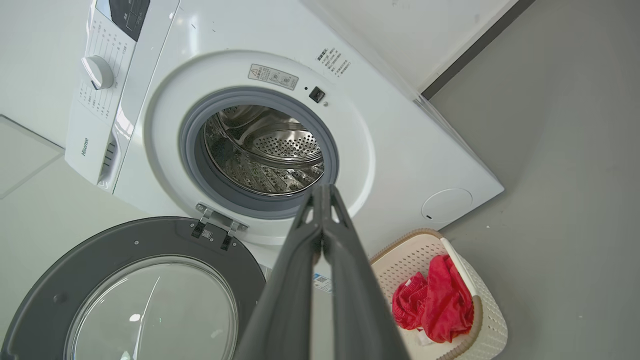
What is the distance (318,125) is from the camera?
487mm

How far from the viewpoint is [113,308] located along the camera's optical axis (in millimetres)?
459

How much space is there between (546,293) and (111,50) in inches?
34.26

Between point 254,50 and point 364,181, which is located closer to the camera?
point 254,50

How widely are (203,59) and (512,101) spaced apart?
789 mm

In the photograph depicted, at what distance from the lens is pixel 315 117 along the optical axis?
1.582 feet

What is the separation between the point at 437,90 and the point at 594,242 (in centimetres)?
74.8

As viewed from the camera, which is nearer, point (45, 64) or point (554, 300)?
point (554, 300)

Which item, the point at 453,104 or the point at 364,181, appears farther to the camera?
the point at 453,104

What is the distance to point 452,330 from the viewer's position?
1.520 feet

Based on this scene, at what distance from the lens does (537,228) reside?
0.49 m

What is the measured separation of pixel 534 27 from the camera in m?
0.74

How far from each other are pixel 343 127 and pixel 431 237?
300mm

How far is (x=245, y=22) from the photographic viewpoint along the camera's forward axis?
36.8 cm

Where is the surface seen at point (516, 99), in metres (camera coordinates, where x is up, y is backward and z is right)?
(0.218, -0.674, 0.554)

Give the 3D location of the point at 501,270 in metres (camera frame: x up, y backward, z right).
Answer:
(-0.192, -0.503, 0.382)

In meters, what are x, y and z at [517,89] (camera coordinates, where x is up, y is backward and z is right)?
(0.252, -0.691, 0.570)

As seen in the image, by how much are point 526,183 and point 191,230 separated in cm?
78.3

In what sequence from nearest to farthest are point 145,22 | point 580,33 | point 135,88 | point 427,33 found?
point 145,22, point 135,88, point 580,33, point 427,33

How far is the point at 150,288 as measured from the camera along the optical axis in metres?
0.50

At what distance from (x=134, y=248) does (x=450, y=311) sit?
0.65 meters

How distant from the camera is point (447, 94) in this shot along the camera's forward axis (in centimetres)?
94.1

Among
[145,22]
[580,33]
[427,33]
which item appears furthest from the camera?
[427,33]
